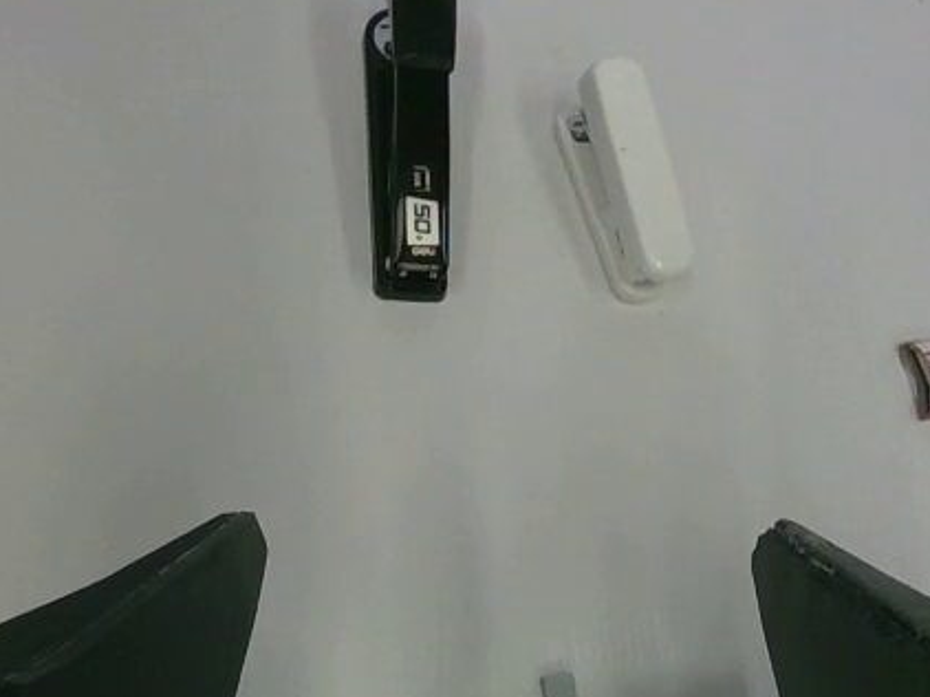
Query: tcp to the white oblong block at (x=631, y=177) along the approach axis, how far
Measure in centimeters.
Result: About 24.5 centimeters, forward only.
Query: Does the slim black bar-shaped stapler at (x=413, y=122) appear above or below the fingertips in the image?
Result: The slim black bar-shaped stapler at (x=413, y=122) appears above the fingertips in the image.
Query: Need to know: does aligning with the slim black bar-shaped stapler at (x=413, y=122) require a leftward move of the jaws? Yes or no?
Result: yes
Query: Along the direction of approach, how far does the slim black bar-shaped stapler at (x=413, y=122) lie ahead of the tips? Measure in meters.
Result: The slim black bar-shaped stapler at (x=413, y=122) is 0.244 meters ahead.
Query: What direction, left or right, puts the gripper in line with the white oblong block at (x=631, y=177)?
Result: That's right.
